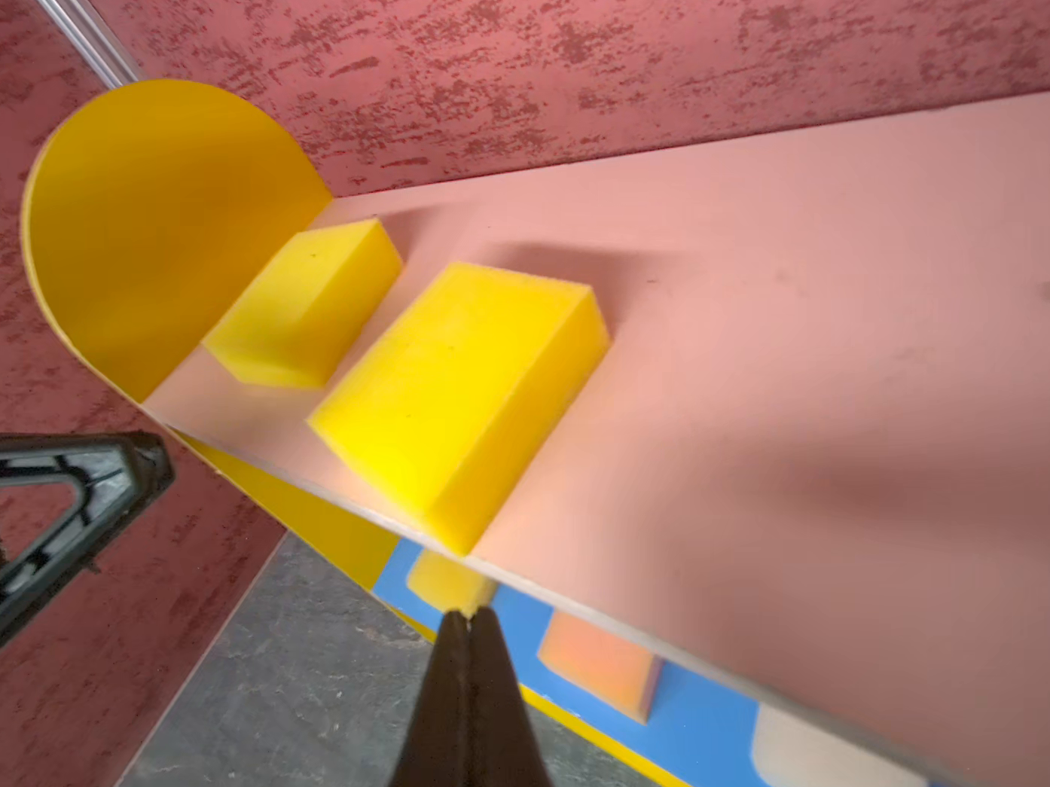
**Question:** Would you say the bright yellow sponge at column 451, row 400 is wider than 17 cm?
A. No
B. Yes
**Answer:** A

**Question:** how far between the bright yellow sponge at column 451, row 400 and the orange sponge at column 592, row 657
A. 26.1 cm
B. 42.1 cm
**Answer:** A

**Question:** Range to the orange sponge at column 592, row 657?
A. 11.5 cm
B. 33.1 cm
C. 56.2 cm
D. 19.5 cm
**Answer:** B

